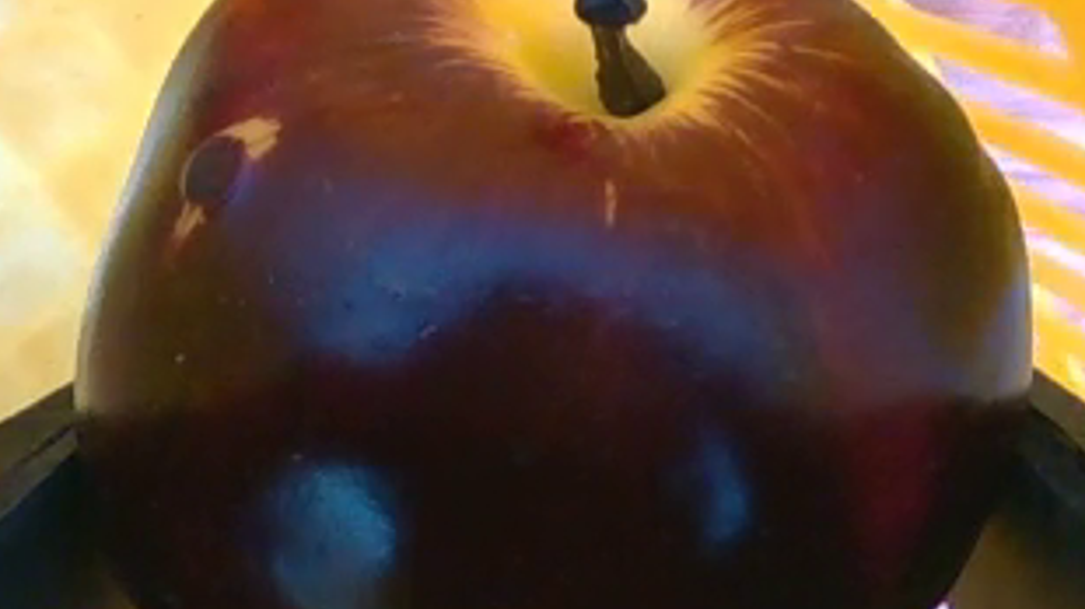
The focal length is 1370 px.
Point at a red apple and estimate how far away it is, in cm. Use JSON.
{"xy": [558, 369], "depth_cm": 8.6}
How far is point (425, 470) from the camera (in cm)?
8.6
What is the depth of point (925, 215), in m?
0.100
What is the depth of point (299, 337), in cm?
8.7
